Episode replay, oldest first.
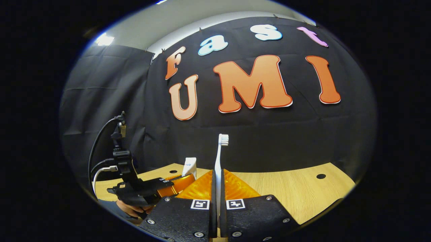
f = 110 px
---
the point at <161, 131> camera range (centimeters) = 79.2
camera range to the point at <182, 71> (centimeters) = 67.2
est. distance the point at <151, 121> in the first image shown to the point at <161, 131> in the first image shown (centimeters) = 13.9
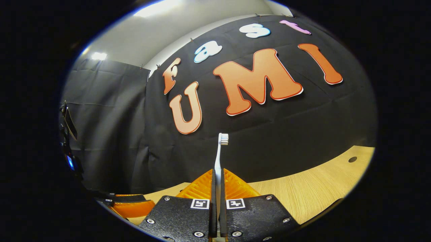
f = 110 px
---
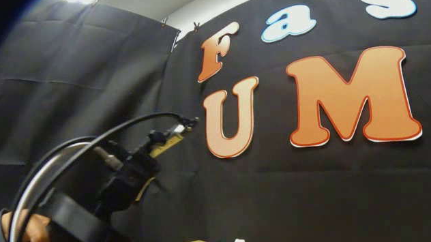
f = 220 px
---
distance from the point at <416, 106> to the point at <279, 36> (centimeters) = 55.0
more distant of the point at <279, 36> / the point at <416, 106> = point at <279, 36>
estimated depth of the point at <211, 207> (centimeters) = 80.9
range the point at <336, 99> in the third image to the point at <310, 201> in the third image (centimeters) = 34.0
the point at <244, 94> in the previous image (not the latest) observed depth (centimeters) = 46.6
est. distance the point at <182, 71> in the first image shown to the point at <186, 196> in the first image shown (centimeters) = 81.1
